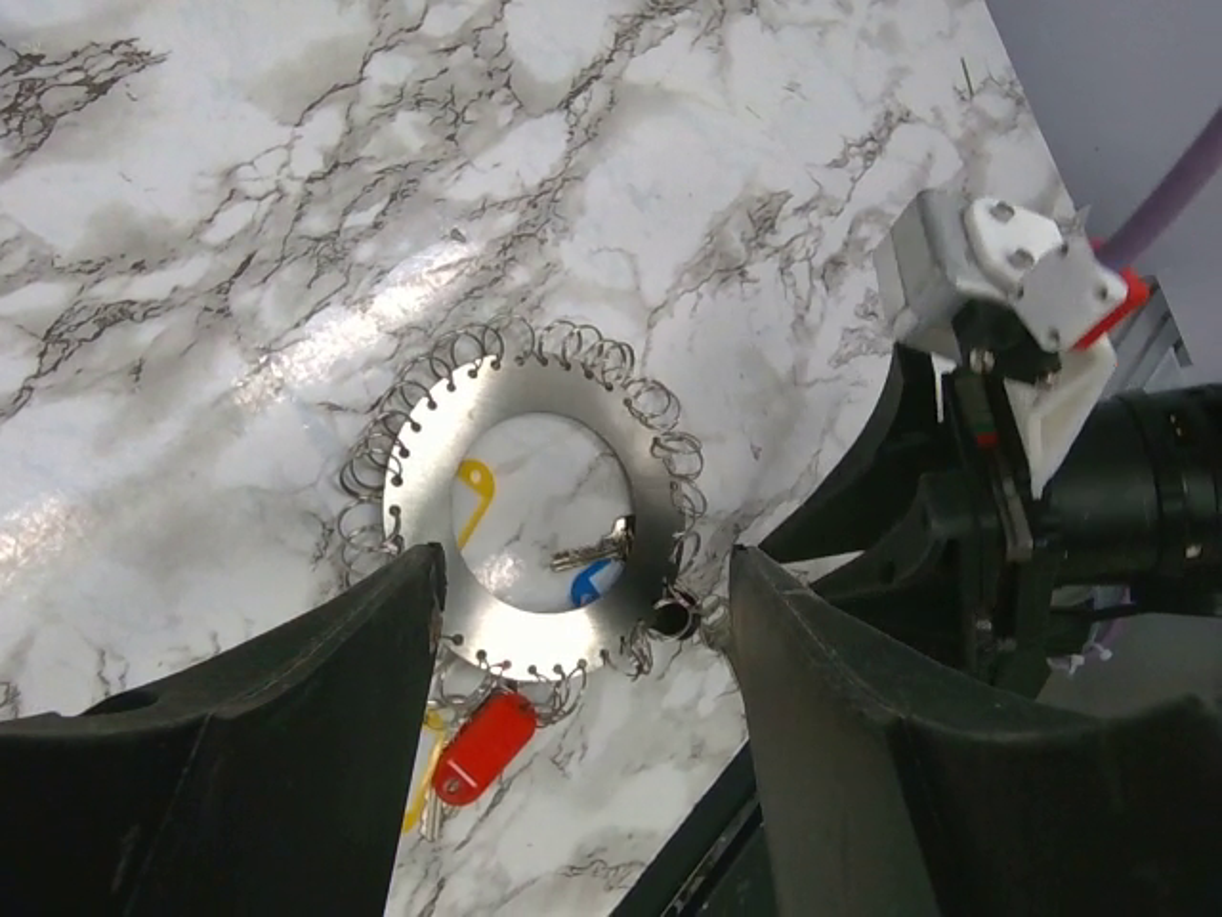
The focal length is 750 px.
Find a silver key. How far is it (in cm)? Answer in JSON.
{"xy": [613, 545], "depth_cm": 34.1}
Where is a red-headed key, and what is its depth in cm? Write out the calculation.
Location: (499, 730)
Edge pixels: (441, 797), (524, 699)
Size in pixels = √((524 - 441)² + (797 - 699)²) = 128 px
True size ≈ 4.7 cm
Distance = focal length · true size / size in pixels = 750 · 4.7 / 128 = 27.5 cm
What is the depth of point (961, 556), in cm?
21.4
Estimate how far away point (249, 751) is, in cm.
7.2
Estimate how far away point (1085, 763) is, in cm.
4.2
